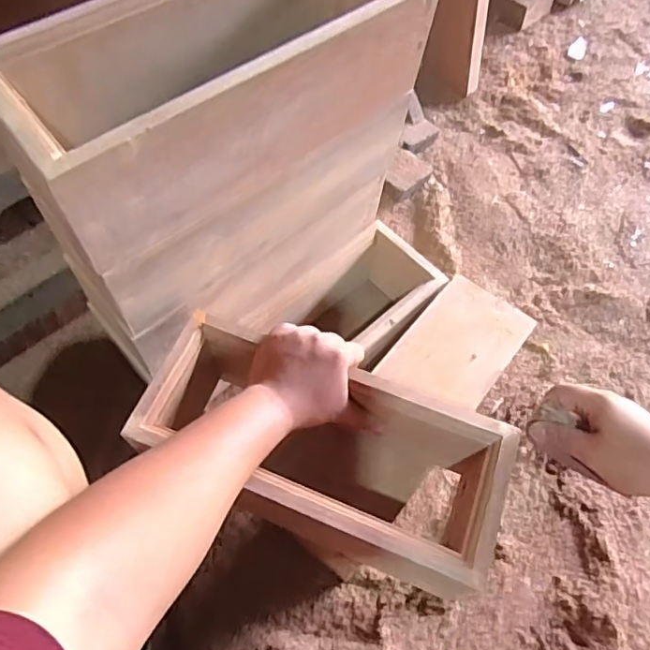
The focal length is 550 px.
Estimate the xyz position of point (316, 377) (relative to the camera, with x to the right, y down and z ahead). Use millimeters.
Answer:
(-8, 49, 521)

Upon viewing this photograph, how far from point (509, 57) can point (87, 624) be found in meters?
1.235

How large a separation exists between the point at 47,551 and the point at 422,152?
930 mm

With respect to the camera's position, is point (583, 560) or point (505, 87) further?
point (505, 87)

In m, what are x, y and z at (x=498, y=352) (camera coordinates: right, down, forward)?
(0.224, 0.034, 0.710)

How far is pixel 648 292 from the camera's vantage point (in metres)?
0.944

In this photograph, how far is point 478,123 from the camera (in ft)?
3.548

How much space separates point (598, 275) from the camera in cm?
95.1

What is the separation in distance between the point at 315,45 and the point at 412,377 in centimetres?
41.3

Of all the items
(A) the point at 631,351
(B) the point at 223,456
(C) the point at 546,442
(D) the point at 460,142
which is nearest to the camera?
(B) the point at 223,456

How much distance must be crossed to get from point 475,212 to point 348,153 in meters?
0.454

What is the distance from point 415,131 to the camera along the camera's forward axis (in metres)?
1.024

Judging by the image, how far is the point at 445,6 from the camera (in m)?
0.955

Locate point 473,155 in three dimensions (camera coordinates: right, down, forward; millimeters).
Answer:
(286, -329, 1051)

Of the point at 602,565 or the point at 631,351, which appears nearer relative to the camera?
the point at 602,565

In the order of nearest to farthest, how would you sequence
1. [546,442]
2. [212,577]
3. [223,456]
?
[223,456], [546,442], [212,577]

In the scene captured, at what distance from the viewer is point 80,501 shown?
33.9 centimetres

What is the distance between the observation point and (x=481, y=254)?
0.960 meters

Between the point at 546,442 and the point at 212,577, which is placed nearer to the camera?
the point at 546,442

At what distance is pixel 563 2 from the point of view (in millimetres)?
1229

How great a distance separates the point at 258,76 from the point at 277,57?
25 mm

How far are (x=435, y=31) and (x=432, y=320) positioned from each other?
591 mm

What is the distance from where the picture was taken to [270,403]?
0.501 metres
